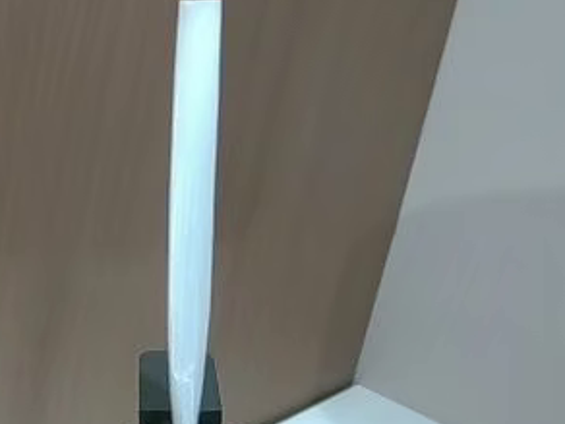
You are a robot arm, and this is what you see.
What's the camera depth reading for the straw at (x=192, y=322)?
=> 16.2 centimeters
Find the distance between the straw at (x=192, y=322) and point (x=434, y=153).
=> 60.2 centimeters
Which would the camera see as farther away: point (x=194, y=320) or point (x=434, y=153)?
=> Point (x=434, y=153)
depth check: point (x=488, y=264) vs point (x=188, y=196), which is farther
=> Point (x=488, y=264)
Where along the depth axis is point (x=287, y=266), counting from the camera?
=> 62.8 centimeters
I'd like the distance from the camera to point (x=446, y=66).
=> 72.8 centimeters
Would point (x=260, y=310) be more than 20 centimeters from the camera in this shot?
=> Yes
